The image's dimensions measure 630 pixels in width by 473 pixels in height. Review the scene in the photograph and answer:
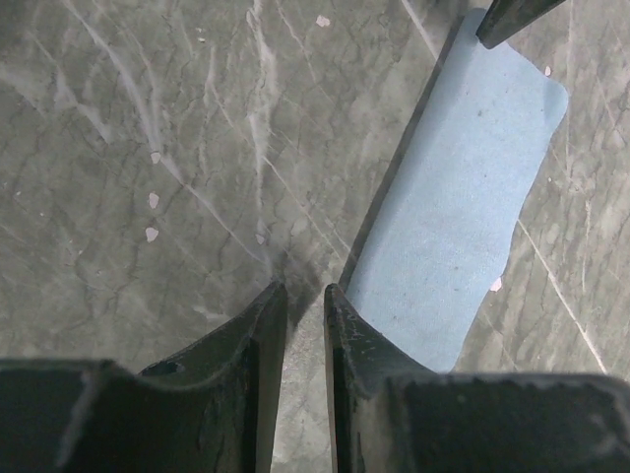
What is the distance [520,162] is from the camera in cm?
18.5

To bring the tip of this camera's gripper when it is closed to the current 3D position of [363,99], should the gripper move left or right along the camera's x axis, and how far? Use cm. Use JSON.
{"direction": "right", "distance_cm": 2.2}

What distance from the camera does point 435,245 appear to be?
173 mm

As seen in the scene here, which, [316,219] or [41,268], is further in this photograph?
[316,219]

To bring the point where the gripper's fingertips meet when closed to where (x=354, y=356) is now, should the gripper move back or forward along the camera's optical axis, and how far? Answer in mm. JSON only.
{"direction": "back", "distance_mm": 67}

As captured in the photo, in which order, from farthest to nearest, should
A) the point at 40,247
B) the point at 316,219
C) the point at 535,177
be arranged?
the point at 535,177
the point at 316,219
the point at 40,247

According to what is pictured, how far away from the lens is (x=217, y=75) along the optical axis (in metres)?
0.139

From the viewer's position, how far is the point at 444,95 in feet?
0.548

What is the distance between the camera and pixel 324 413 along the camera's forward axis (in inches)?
6.52

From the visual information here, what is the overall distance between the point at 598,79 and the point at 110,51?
0.210 metres

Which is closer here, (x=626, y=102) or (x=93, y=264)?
(x=93, y=264)

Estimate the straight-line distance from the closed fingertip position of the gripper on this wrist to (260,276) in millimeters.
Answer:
16

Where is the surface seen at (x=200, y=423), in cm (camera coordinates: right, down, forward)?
(-1.4, 2.2, 5.1)

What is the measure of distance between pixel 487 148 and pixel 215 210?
0.116 meters

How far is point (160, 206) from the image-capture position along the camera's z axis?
0.448 feet

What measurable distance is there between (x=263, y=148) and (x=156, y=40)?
0.046 m

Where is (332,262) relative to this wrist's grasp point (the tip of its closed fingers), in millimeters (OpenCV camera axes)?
(11, -9, 11)

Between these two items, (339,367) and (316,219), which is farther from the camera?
(316,219)

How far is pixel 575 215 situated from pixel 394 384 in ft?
0.679

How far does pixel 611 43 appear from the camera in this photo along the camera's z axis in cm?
20.0

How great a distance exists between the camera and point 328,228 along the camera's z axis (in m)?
0.158

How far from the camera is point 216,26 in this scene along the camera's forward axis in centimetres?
13.7

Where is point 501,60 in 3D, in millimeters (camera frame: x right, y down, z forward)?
(78, -73, 176)

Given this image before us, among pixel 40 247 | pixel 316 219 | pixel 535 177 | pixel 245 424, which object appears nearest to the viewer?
pixel 245 424

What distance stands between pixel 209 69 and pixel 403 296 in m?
0.110

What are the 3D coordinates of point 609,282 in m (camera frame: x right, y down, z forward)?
(0.154, 0.024, 0.217)

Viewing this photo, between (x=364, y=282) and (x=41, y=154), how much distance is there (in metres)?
0.114
